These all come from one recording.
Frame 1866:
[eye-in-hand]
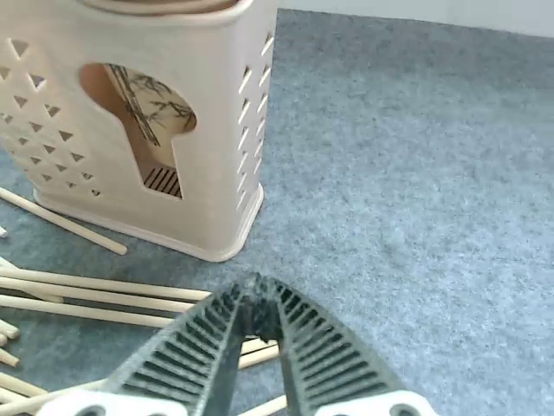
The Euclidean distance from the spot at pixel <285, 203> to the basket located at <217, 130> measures 12 cm.
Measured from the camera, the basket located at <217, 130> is 16 cm away.
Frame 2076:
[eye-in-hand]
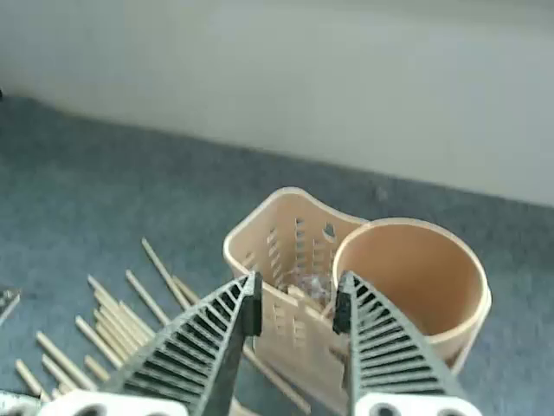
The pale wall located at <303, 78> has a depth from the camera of 45 cm.
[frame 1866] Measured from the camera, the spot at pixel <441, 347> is 23 cm away.
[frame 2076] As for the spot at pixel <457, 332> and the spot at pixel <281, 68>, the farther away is the spot at pixel <281, 68>.
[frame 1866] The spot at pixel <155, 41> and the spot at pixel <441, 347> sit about 21 cm from each other.
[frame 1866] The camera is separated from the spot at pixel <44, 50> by 14 cm.
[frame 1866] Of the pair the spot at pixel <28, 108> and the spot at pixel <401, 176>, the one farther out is the spot at pixel <401, 176>.
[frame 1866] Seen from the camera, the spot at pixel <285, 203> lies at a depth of 27 cm.
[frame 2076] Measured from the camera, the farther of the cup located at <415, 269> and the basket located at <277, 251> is the basket.
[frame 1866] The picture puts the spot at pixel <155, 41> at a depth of 12 cm.
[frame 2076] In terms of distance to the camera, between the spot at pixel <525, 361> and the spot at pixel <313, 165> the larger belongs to the spot at pixel <313, 165>.
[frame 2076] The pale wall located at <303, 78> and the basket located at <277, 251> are 24 cm apart.
